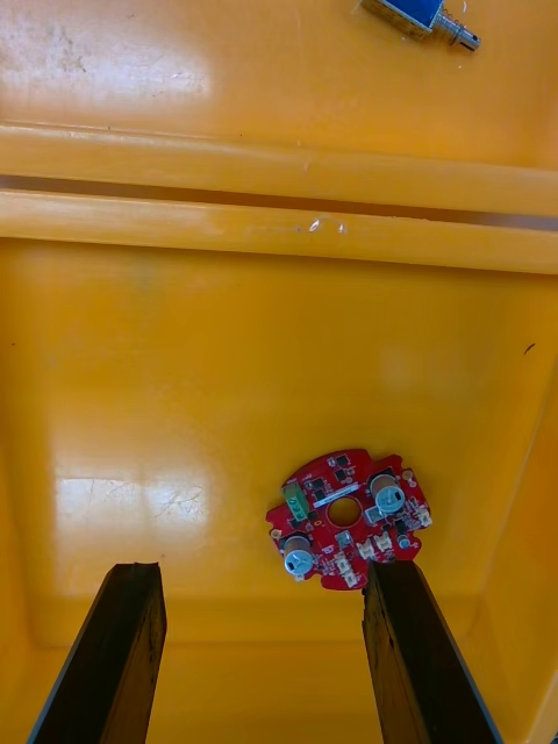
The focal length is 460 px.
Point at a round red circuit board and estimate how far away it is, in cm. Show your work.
Pixel: (337, 515)
Edge pixels: (280, 551), (417, 486)
Span in the image = sqrt((417 - 280)^2 + (551 - 486)^2) = 152 px
Real span ≈ 8.8 cm
Depth = focal length * real span / span in the image = 460 * 8.8 / 152 = 26.6 cm
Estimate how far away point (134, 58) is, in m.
0.18
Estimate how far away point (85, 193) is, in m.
0.14
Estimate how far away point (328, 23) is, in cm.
18.5
